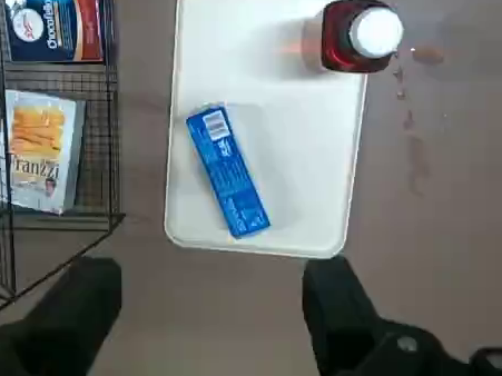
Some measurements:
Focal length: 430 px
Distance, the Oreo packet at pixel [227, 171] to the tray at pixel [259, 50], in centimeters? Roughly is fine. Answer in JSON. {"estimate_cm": 17}
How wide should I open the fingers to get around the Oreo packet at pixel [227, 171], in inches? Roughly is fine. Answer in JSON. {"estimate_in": 2}
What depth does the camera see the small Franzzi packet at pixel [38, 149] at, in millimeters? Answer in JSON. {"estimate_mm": 573}
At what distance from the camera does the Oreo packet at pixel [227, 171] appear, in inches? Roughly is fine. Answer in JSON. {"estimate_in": 22}
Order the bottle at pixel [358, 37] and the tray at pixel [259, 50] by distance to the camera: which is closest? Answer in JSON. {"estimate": "bottle"}
